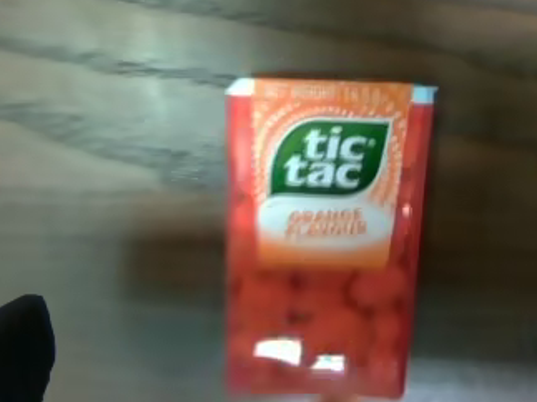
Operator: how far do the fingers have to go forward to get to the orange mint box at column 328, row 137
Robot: 2.2 cm.
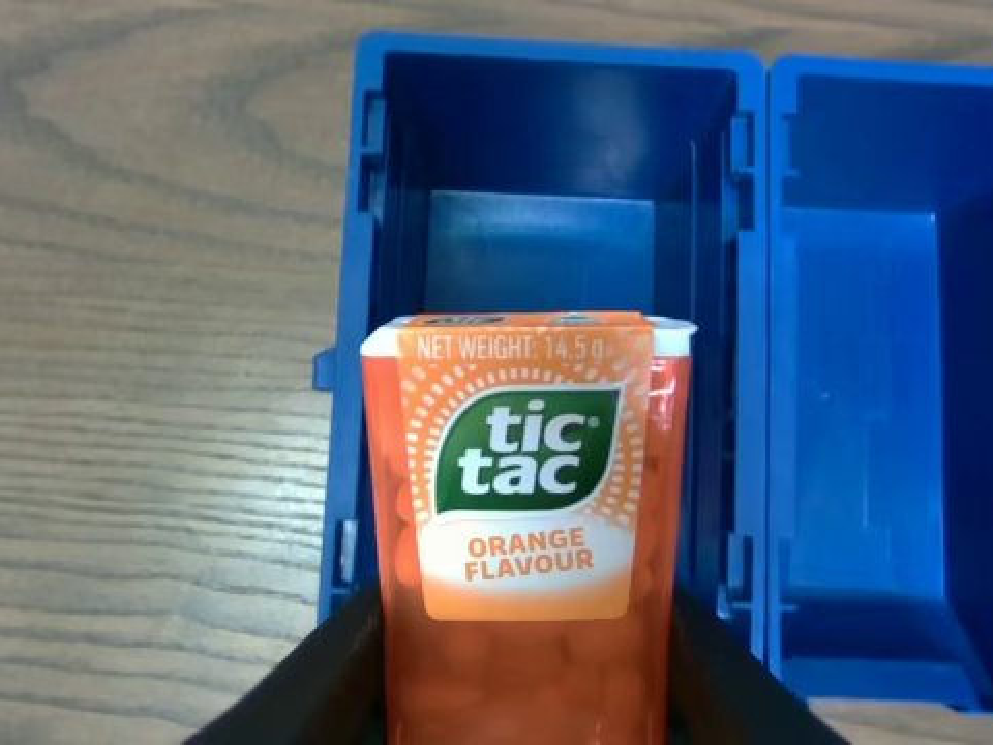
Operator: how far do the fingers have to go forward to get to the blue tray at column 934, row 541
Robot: 11.7 cm.
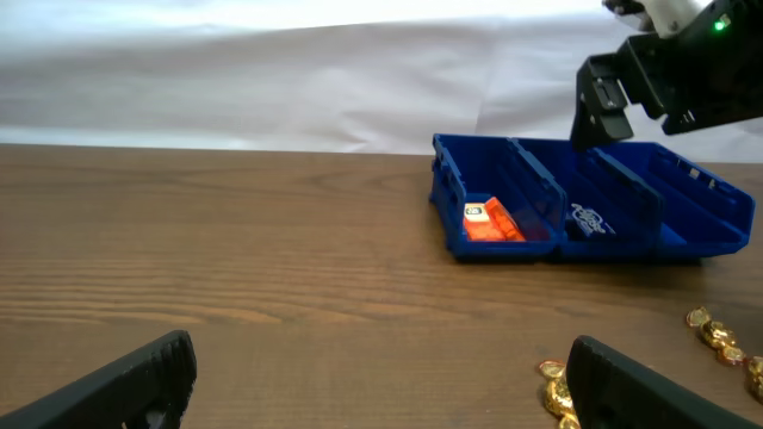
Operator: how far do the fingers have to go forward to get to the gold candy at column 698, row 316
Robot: 20.7 cm.
